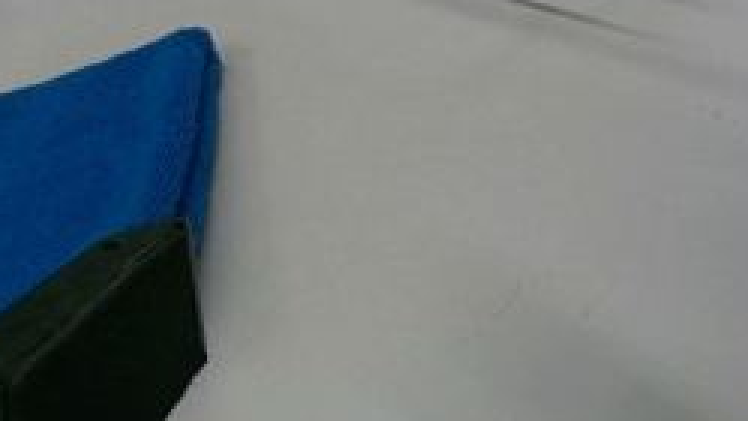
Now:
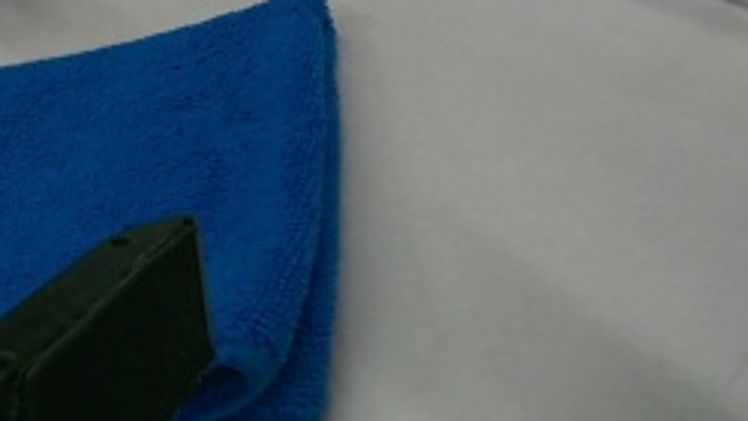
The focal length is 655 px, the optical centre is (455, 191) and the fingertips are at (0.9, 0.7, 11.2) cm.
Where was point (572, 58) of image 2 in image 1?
[414, 67]
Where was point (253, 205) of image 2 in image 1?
[129, 202]
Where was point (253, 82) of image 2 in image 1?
[140, 104]
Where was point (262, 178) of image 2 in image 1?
[139, 181]
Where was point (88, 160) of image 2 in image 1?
out of view
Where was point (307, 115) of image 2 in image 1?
[177, 125]
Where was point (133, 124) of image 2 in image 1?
[40, 148]
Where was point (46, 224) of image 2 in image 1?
out of view
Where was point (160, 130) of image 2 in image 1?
[62, 151]
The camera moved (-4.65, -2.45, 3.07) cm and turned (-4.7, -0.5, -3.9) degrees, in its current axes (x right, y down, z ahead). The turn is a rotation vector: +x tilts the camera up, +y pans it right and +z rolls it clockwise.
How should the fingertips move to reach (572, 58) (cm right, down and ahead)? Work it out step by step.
Same point in image 1: (414, 67)
Lens distortion: small
Without the rotation = (414, 67) rotated by (4.7, 0.5, 3.9) degrees = (430, 8)
Parallax in x = 430 − 572 = -142 px
Pixels from centre = 430 − 455 = -25 px
Depth = (focal length × move right − pixels from centre × move ahead) ÷ parallax = (655 × (-4.65) − (-25) × 3.07) ÷ (-142) = (-3045.75 − (-76.75)) ÷ (-142) = -2969 ÷ (-142) = 20.9 cm
Right of the camera = (x − centre x) × depth ÷ focal length = (572 − 455) × 20.9 ÷ 655 = 3.7 cm
Down from the camera = (y − centre y) × depth ÷ focal length = (58 − 191) × 20.9 ÷ 655 = -4.2 cm
From the fingertips = (right, down, depth) − fingertips = (3.7, -4.2, 20.9) − (0.9, 0.7, 11.2) = (2.8, -4.9, 9.7) cm
If I closed now, would that point be between the fingertips? no
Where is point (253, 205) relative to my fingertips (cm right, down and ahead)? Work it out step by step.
Same point in image 1: (129, 202)
Lens distortion: small
Without the rotation = (129, 202) rotated by (4.7, 0.5, 3.9) degrees = (137, 126)
Parallax in x = 137 − 253 = -116 px
Pixels from centre = 137 − 455 = -318 px
Depth = (focal length × move right − pixels from centre × move ahead) ÷ parallax = (655 × (-4.65) − (-318) × 3.07) ÷ (-116) = (-3045.75 − (-976.26)) ÷ (-116) = -2069.49 ÷ (-116) = 17.8 cm
Right of the camera = (x − centre x) × depth ÷ focal length = (253 − 455) × 17.8 ÷ 655 = -5.5 cm
Down from the camera = (y − centre y) × depth ÷ focal length = (205 − 191) × 17.8 ÷ 655 = 0.4 cm
From the fingertips = (right, down, depth) − fingertips = (-5.5, 0.4, 17.8) − (0.9, 0.7, 11.2) = (-6.4, -0.3, 6.6) cm
If I closed now, would that point be between the fingertips? no
